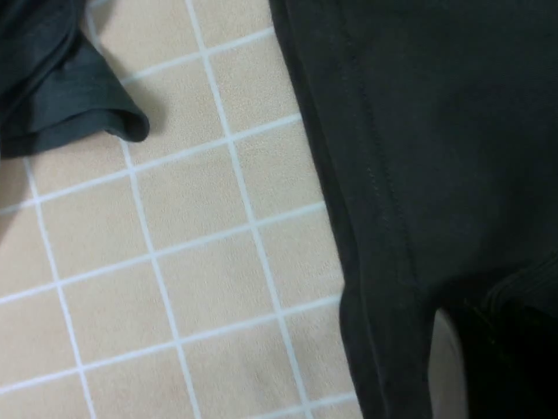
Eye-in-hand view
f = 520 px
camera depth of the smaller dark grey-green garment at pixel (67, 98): 8.9 inches
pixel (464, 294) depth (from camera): 7.8 inches
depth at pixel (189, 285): 9.0 inches
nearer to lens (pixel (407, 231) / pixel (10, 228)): pixel (407, 231)
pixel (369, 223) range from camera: 8.1 inches
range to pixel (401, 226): 8.0 inches
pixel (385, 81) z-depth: 8.2 inches
